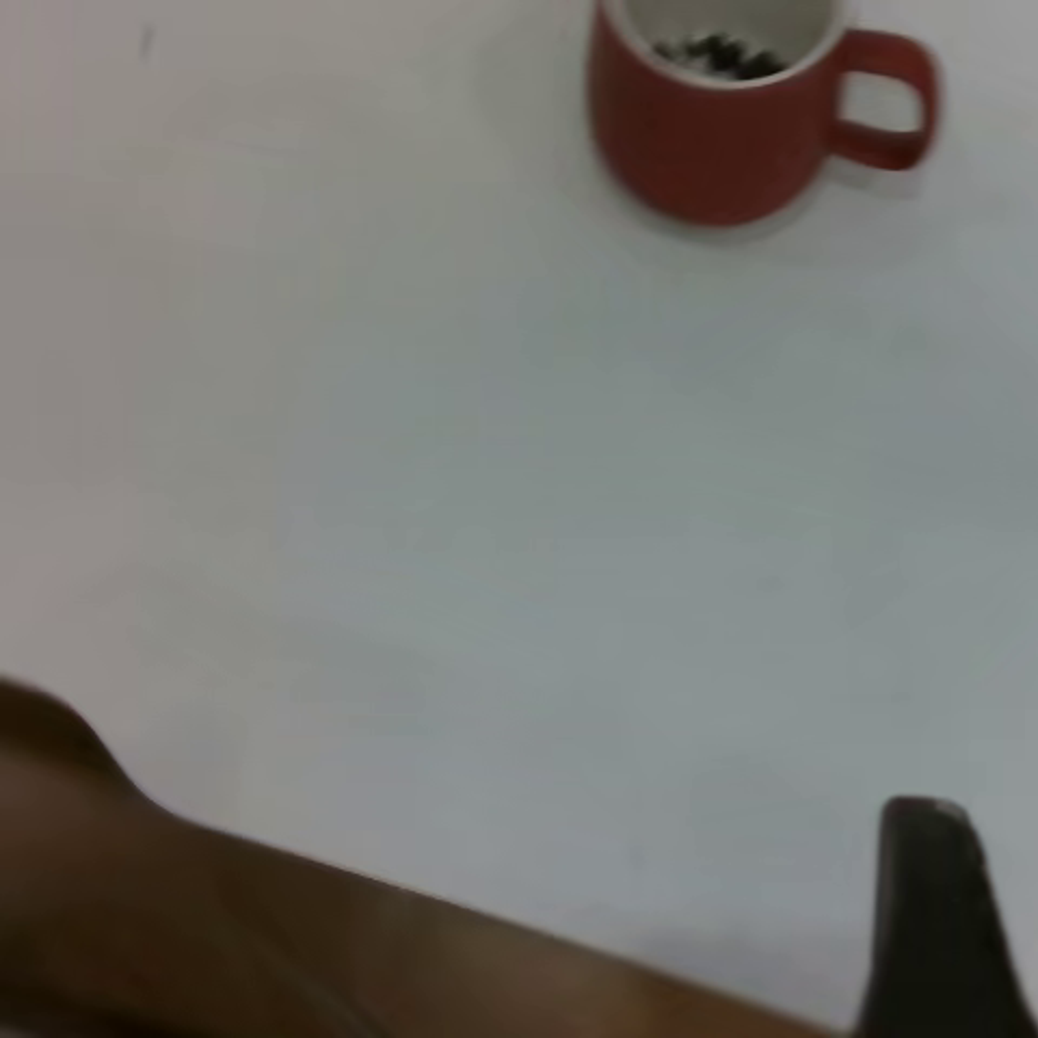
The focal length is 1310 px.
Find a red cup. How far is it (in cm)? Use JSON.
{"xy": [727, 109], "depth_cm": 43.0}
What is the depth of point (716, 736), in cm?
44.7
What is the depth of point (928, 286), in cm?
49.8
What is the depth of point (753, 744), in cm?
44.8
